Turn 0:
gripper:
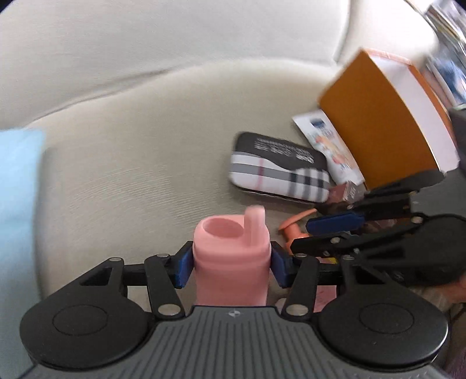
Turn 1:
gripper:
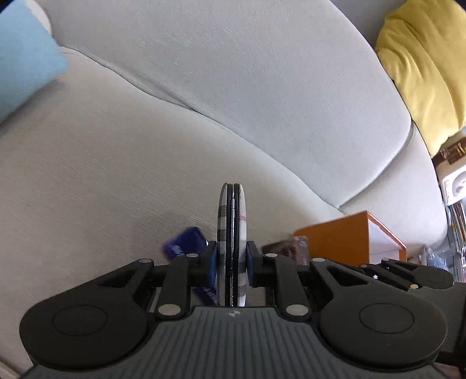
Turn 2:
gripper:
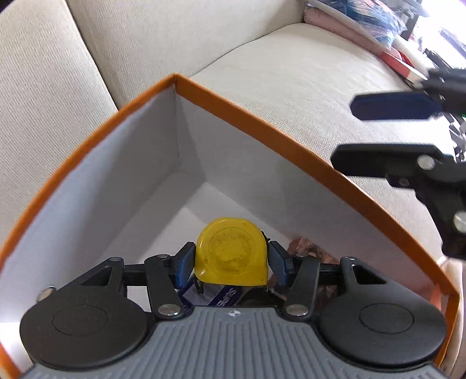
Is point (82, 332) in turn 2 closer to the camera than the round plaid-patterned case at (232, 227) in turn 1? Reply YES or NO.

YES

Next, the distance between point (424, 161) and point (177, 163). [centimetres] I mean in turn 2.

24.5 centimetres

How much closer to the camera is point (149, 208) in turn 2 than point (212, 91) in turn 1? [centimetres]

6.7 centimetres

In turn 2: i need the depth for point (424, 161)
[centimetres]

6.3 centimetres

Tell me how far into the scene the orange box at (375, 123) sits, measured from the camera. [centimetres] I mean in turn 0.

22.4 centimetres

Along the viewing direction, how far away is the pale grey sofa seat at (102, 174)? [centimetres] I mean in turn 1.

18.2 centimetres

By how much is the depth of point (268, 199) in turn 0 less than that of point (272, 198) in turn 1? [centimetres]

8.7 centimetres

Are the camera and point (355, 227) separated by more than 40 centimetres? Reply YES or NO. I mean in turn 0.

NO

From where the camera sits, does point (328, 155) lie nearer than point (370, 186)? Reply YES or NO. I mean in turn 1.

YES

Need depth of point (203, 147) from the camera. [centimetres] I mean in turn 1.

27.3 centimetres

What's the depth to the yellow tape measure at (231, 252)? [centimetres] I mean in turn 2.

12.7 centimetres

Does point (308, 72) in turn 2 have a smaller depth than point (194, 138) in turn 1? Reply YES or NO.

NO

